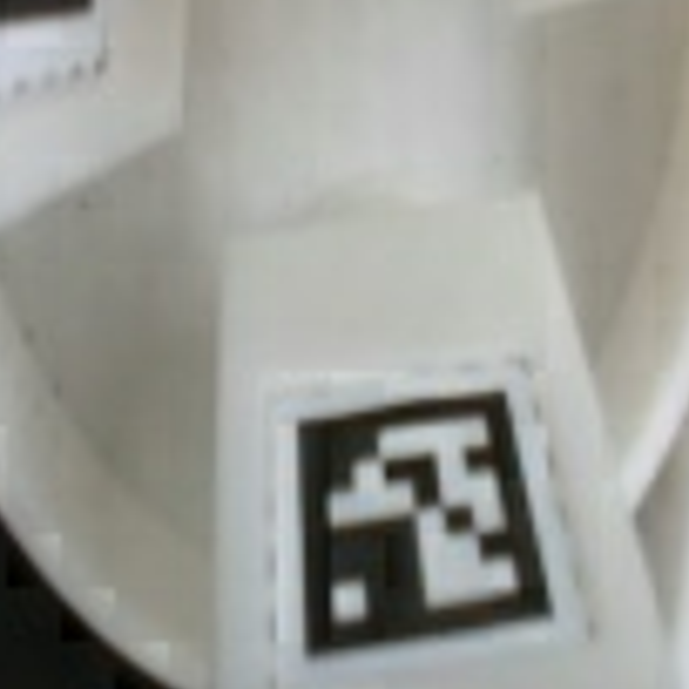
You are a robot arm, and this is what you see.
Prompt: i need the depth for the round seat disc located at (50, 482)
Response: 13.3 cm

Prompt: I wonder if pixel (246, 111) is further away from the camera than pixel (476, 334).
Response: Yes

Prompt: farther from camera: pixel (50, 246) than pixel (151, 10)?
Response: Yes

